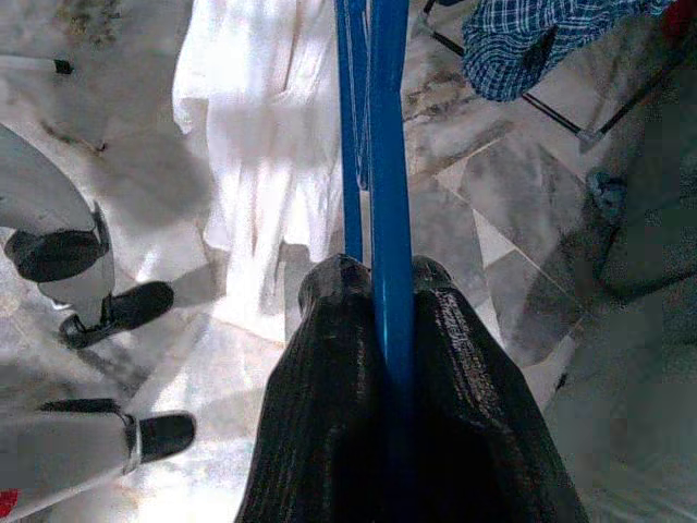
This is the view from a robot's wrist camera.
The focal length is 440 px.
<question>Checking: how far is the blue bar at (380, 165) from my camera right now? Report lengths in mm.</question>
<answer>74</answer>
<question>Distance of point (439, 57) from the lens? Report lengths in mm.</question>
<answer>1042</answer>
<question>How far does point (115, 162) lie from the point of view of this shot? Report lengths in mm.</question>
<answer>826</answer>
<question>Please give distance of the blue bar at (380, 165) from point (467, 240). Report lengths in mm.</question>
<answer>857</answer>
